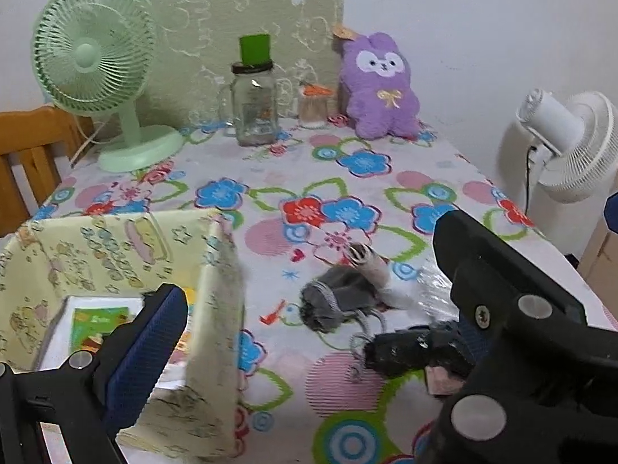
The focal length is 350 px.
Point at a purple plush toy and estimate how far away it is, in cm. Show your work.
Position in the image: (375, 75)
Edges: (345, 87), (409, 84)
Size in pixels = sqrt((409 - 345)^2 + (87 - 84)^2) = 64 px
Real size ≈ 11.9 cm
Distance from the camera = focal length * real size / size in pixels = 350 * 11.9 / 64 = 65.1 cm
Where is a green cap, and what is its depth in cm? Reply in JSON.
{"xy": [253, 47], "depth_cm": 52.1}
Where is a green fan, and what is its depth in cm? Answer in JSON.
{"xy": [93, 34], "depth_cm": 37.1}
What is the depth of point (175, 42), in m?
0.607
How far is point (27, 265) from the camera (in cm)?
21.7
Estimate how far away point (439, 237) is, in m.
0.098
